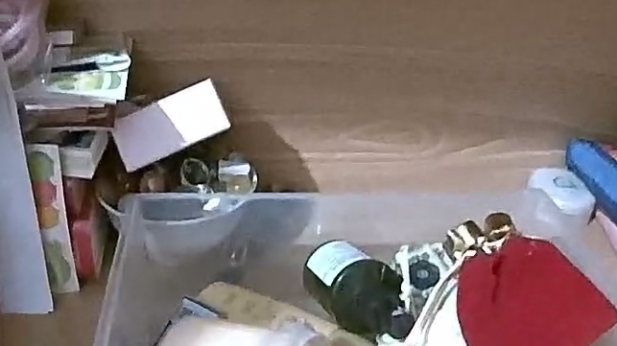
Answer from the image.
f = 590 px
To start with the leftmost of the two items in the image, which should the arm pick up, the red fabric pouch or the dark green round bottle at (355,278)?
The dark green round bottle
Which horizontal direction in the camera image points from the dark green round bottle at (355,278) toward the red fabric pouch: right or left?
Right
